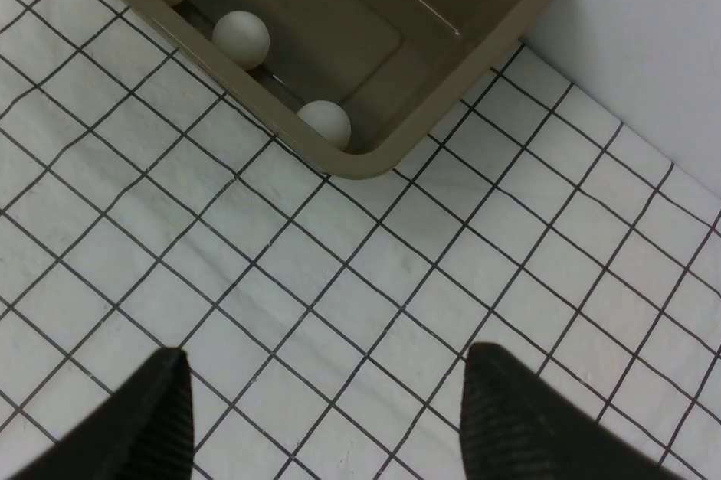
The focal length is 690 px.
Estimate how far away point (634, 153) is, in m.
0.526
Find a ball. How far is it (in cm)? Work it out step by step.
Position in the image: (241, 38)
Endpoints: (221, 17), (265, 57)
Size in pixels = sqrt((265 - 221)^2 + (57 - 17)^2) = 59 px
Real size ≈ 4.0 cm
Depth = focal length * real size / size in pixels = 690 * 4.0 / 59 = 46.8 cm
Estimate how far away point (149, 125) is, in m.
0.480
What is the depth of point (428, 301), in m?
0.467
